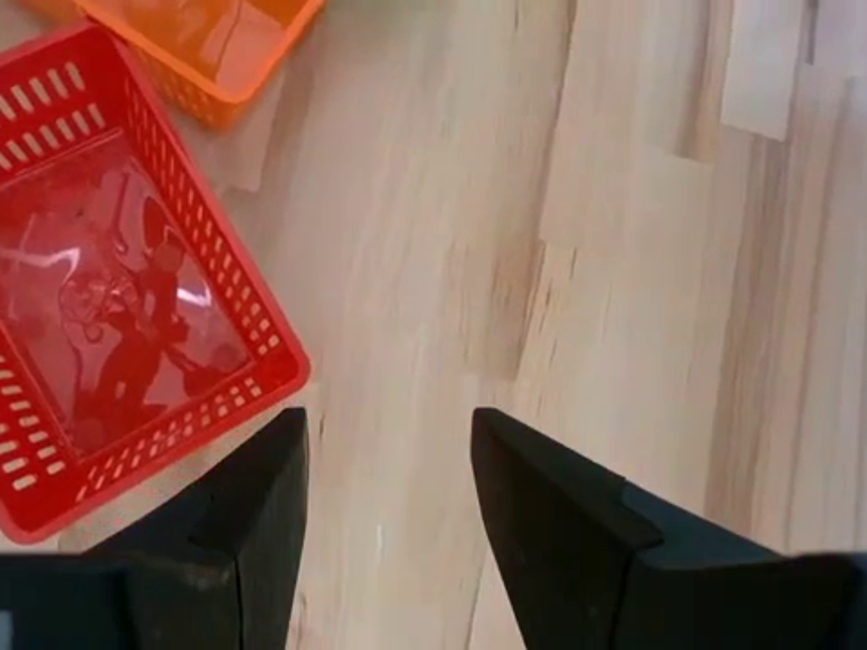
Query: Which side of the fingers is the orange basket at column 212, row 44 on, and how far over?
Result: Estimate: 0.072 meters left.
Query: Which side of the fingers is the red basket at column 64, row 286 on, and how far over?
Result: Estimate: 0.128 meters left.
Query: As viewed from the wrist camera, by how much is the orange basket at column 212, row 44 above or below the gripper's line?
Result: Shift 0.083 meters up to line up.
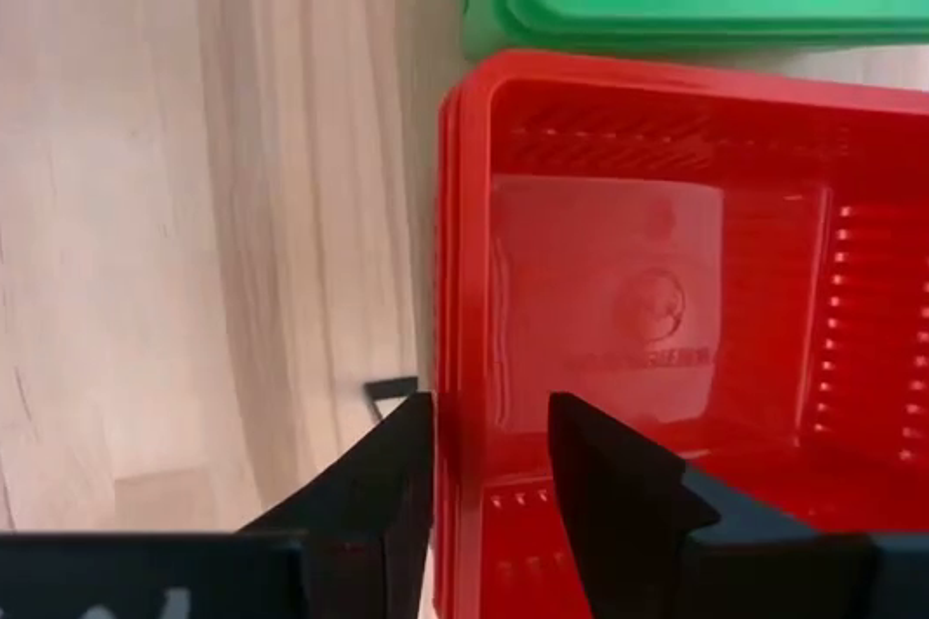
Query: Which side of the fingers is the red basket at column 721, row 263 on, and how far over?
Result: Estimate: 0.099 meters right.
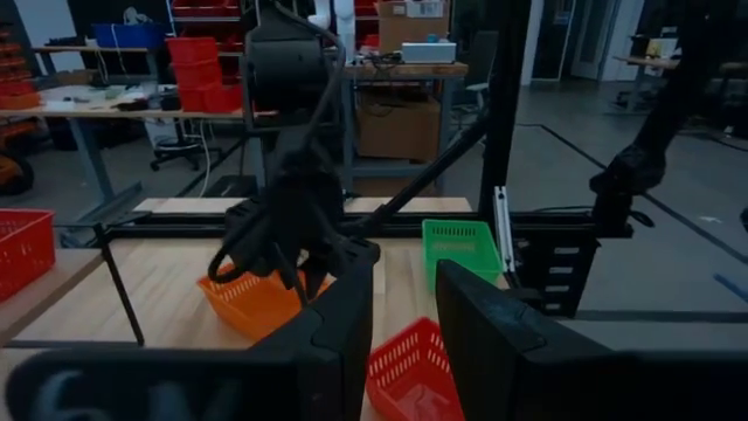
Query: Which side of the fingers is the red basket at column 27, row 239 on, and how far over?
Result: Estimate: 0.349 meters left.
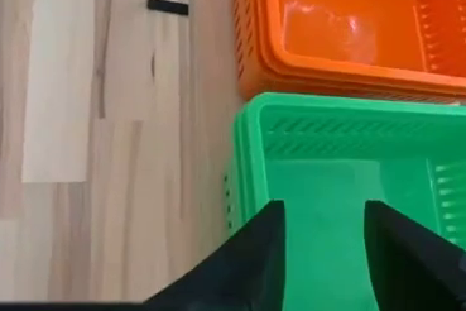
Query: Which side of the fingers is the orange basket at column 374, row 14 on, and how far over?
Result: Estimate: 0.075 meters right.
